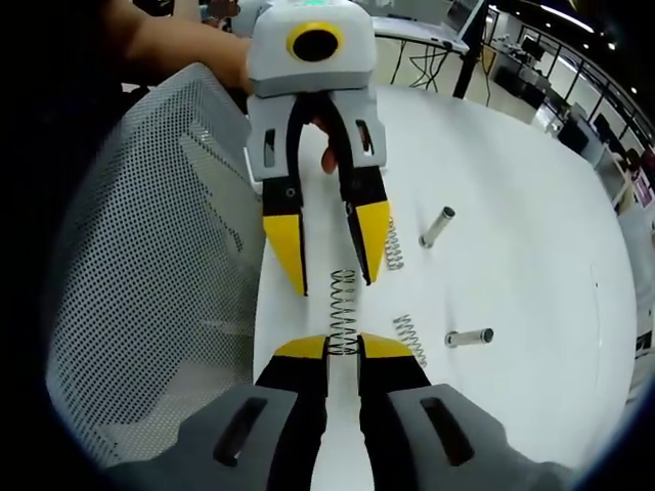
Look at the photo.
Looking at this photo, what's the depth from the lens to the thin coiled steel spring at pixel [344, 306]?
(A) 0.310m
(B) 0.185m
(B) 0.185m
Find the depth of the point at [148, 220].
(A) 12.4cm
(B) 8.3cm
(A) 12.4cm
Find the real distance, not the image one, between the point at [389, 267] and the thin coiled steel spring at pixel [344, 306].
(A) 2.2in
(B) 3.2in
(A) 2.2in
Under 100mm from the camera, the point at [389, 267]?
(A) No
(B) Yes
(A) No
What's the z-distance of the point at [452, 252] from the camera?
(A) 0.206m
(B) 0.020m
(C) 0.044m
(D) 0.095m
(A) 0.206m
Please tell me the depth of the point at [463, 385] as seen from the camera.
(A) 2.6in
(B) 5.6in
(B) 5.6in
